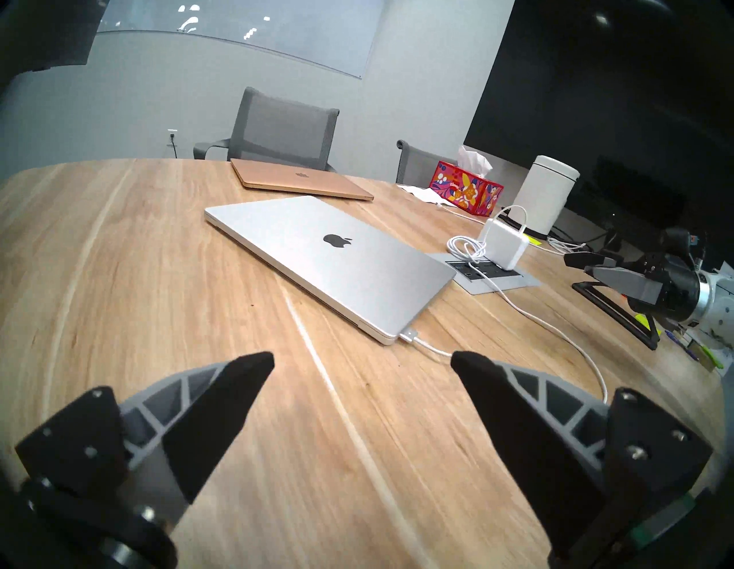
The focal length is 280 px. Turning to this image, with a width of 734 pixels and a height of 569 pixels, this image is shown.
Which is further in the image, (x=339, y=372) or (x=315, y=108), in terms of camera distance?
(x=315, y=108)

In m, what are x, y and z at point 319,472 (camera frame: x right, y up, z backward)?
(-0.027, -0.110, -0.154)

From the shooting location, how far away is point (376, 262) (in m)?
0.358

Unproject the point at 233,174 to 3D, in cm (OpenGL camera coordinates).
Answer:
(-28.0, 23.4, -55.9)

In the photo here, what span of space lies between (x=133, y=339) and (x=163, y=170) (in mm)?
455

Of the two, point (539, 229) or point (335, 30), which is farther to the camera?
point (335, 30)

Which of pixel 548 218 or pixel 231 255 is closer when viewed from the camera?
pixel 231 255

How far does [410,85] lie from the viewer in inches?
78.46

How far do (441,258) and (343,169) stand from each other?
222.1 centimetres

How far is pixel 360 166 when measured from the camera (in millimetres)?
2454

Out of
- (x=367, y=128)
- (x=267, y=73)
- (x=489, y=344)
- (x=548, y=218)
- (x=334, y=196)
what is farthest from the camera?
(x=367, y=128)

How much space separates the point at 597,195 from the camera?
2.985 feet

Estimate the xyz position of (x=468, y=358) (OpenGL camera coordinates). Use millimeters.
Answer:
(37, -26, -99)

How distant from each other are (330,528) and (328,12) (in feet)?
8.537

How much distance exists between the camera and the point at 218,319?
0.229 metres

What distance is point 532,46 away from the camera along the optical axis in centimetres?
101.3

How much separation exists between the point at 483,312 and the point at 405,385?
0.187m

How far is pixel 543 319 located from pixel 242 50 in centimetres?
224.8

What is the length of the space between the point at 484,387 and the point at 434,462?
0.123 m

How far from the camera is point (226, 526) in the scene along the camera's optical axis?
11.7 cm

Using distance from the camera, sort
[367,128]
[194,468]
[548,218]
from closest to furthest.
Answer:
[194,468] < [548,218] < [367,128]

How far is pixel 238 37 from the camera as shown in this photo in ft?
4.868

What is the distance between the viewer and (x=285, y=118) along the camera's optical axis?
3.981 feet
